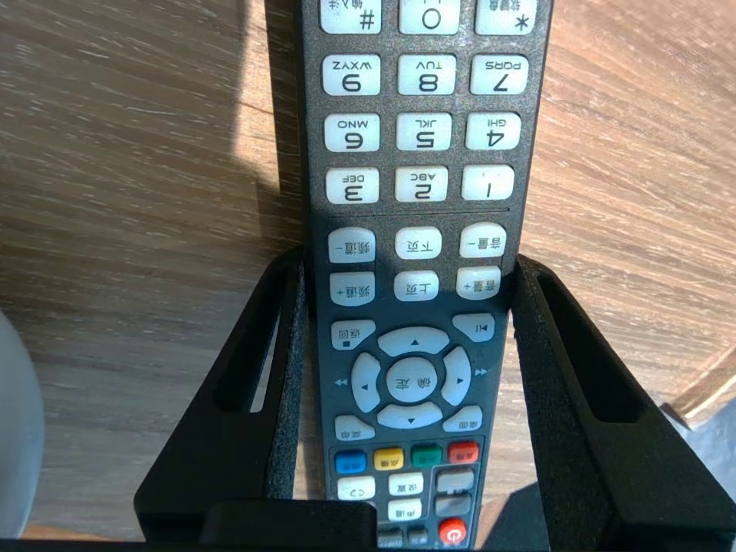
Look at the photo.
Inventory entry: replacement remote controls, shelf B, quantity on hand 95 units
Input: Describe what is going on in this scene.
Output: A dark remote control with many pale buttons sits between the two black fingers of a gripper. Beneath it is a brown wood-grain surface with patches of sunlight and shadow. Part of a smooth, pale, rounded object shows at the left edge.
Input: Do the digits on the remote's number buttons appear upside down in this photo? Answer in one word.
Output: Yes
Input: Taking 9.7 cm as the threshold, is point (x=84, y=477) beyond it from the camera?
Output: yes
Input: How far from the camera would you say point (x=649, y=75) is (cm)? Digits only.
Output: 14.4
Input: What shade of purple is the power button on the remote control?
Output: It's red, not purple.
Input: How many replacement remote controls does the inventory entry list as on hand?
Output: The entry lists 95 units on hand.
